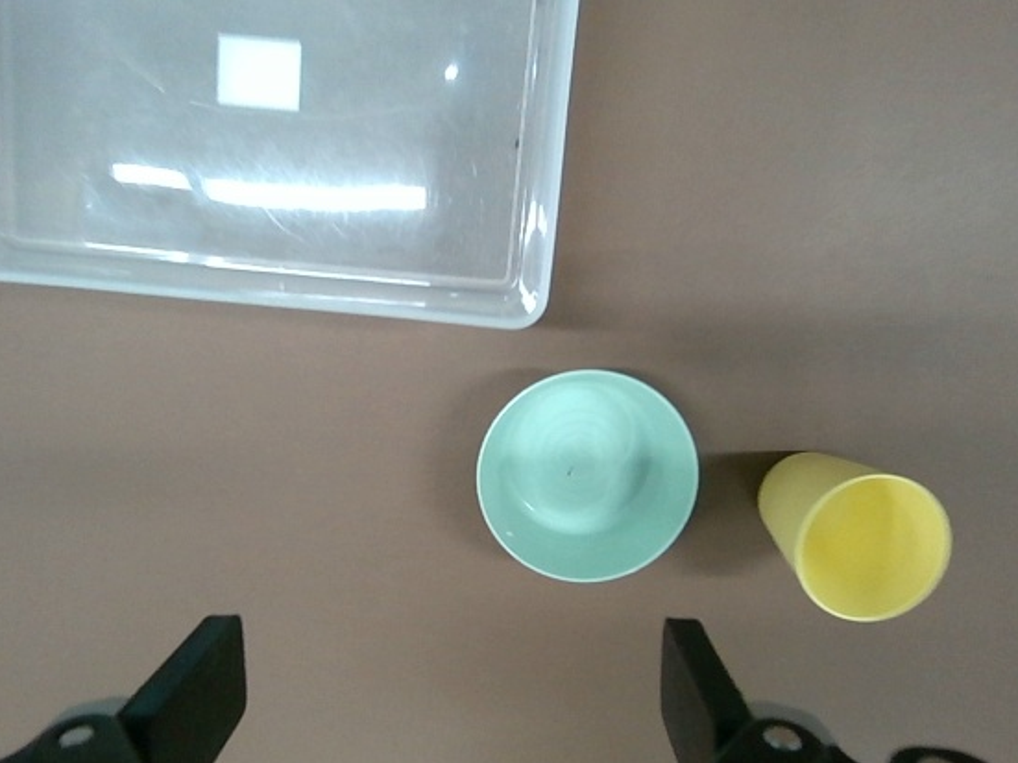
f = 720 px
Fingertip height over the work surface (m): 0.265
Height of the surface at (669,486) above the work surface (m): 0.025
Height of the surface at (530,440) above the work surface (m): 0.000
